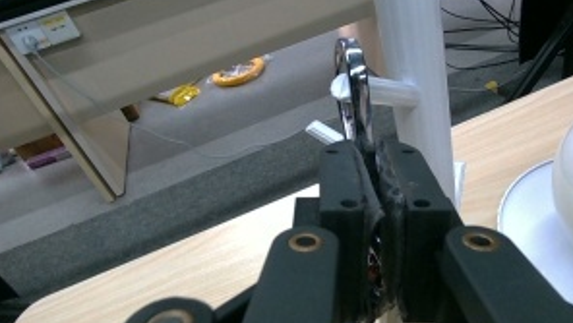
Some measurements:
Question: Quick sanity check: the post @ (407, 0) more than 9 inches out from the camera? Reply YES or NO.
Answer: NO.

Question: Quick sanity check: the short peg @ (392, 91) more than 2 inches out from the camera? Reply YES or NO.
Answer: YES.

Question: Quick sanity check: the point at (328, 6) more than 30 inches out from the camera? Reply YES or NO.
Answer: YES.

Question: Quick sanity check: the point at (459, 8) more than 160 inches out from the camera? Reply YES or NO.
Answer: NO.

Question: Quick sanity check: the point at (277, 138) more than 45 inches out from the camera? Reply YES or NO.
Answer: YES.

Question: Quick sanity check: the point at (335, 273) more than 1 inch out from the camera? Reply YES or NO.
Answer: YES.

